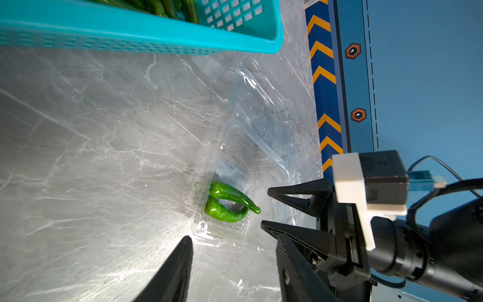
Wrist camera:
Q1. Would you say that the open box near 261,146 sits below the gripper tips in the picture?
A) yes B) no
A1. B

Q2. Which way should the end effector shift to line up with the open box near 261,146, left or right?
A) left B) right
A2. B

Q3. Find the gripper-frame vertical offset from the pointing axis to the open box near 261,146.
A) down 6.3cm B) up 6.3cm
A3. A

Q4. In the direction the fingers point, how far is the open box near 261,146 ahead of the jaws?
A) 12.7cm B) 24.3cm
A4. B

